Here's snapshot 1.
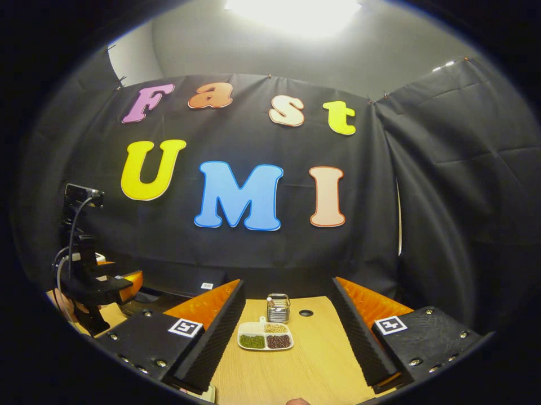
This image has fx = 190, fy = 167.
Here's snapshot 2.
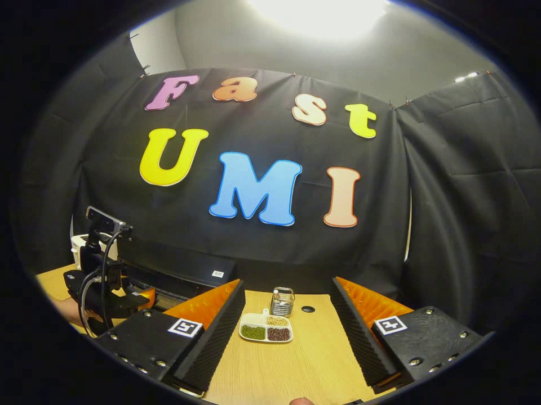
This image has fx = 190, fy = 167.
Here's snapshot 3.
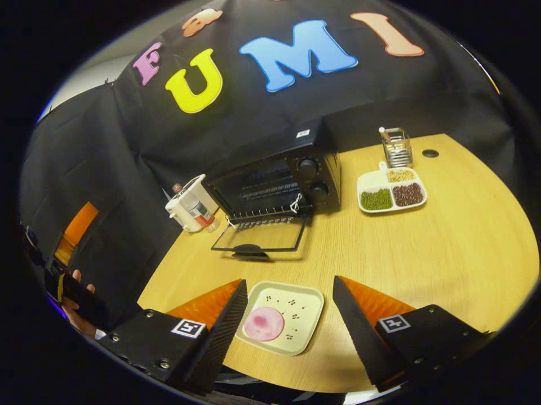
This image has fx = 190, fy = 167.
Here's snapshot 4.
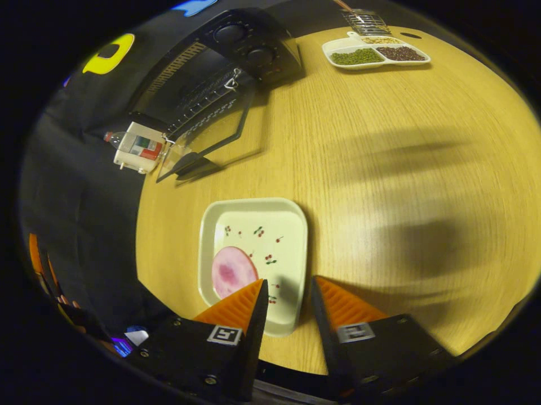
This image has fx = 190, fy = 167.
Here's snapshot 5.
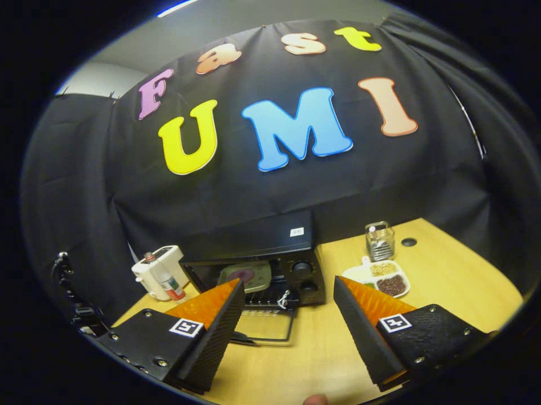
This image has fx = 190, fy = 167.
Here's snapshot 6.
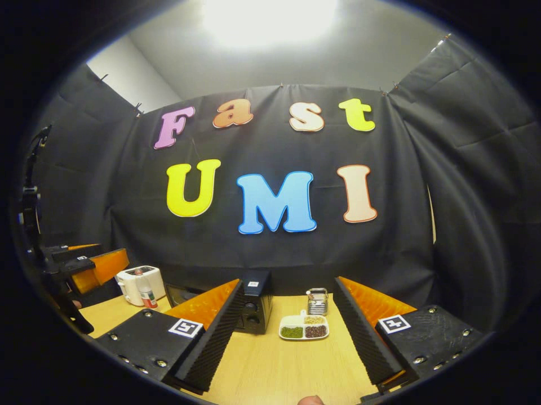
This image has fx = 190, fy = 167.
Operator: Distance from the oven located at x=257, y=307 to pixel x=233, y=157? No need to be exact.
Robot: approx. 78 cm
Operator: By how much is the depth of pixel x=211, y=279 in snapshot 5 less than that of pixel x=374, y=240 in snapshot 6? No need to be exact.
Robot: 29 cm
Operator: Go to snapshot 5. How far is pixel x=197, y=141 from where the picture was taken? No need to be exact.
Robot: approx. 70 cm
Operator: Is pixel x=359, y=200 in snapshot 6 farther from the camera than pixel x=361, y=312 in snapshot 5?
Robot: yes
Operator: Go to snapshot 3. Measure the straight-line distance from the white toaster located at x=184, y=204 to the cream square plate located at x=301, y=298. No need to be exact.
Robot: approx. 51 cm
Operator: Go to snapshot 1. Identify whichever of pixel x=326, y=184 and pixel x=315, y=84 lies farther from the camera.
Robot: pixel x=315, y=84
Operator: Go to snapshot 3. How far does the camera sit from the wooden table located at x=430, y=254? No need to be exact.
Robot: approx. 19 cm
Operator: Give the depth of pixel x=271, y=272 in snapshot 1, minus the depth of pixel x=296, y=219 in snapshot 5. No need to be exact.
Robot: 22 cm
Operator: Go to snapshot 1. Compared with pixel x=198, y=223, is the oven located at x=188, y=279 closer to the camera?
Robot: yes
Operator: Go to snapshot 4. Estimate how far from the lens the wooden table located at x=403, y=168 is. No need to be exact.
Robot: approx. 11 cm
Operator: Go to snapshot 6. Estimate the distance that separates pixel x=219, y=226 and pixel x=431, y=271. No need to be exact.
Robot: approx. 114 cm
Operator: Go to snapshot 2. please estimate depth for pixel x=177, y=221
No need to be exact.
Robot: approx. 73 cm
